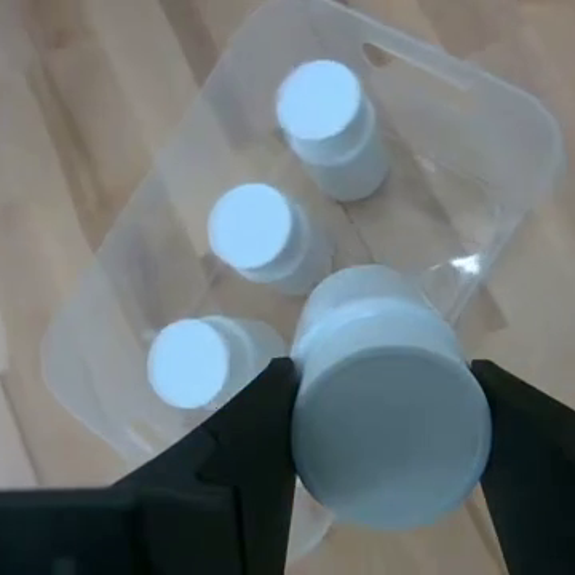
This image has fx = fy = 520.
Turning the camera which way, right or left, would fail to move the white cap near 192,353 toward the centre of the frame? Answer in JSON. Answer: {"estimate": "right"}
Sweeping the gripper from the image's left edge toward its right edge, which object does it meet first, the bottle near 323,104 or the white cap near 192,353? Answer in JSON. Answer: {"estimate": "the white cap"}
